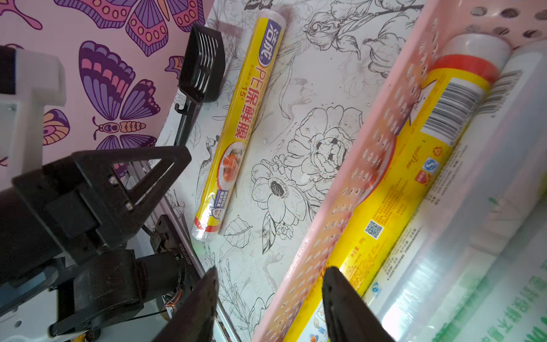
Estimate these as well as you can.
Along the camera's viewing axis, the spot at (168, 111) is 53 centimeters out.
Relative to the camera, the spot at (408, 187) sits at a depth of 15 centimeters.
From the lens, the spot at (116, 108) is about 45 centimeters away.
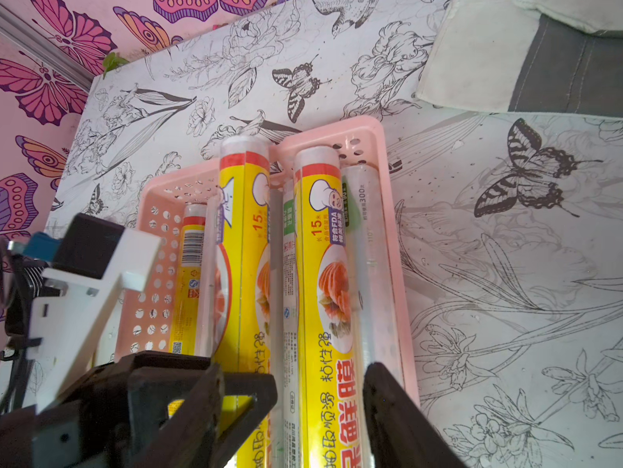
Along the camera's viewing axis, the spot at (358, 147) is 22 centimeters out.
Relative to the camera, the spot at (266, 426) sits at a depth of 16 centimeters.
From the lens, the spot at (365, 292) is about 21 centimeters away.
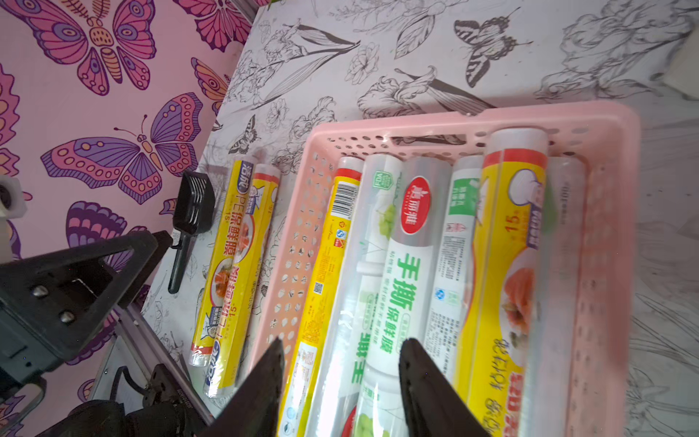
Along the camera's viewing axis, the spot at (332, 101) is 39 centimeters out.
Relative to the camera, the spot at (329, 423) sits at a depth of 22 centimeters.
From the lens, the spot at (281, 394) is about 27 centimeters away.
